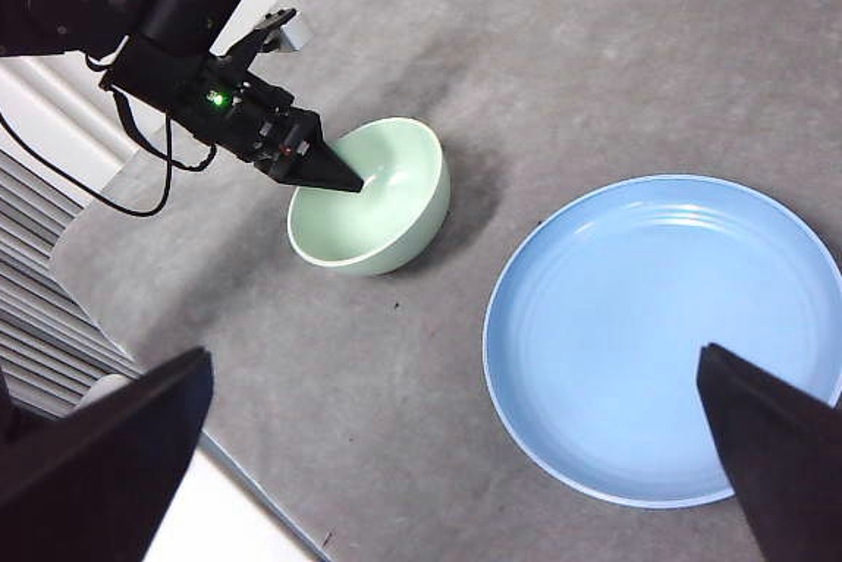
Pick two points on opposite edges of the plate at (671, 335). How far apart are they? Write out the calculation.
True size ≈ 19.5 cm
Edge pixels: (527, 454), (798, 218)
Apparent size = √((798 − 527)² + (454 − 218)²) = 359 px
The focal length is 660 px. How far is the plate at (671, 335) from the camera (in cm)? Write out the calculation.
Distance from the camera = focal length × true size / apparent size = 660 × 19.5 / 359 = 35.8 cm
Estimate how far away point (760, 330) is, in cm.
36.0
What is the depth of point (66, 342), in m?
1.553
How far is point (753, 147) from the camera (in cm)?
43.2
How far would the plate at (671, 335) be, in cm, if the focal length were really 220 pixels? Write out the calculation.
Distance from the camera = focal length × true size / apparent size = 220 × 19.5 / 359 = 11.9 cm
